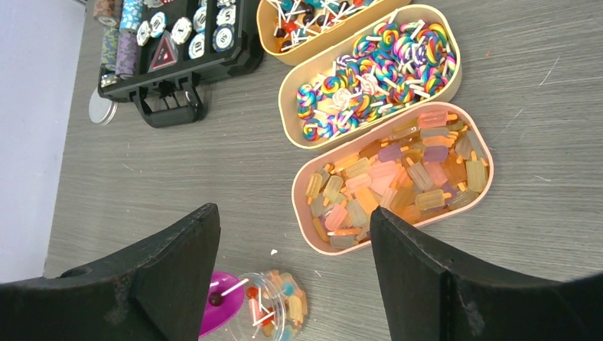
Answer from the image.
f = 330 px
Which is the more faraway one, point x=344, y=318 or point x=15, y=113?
point x=15, y=113
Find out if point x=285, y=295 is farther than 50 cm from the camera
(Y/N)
N
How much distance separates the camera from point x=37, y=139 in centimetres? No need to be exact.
75
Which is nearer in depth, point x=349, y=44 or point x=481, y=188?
point x=481, y=188
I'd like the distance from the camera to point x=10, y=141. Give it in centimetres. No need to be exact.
70
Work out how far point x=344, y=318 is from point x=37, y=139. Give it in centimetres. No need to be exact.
79
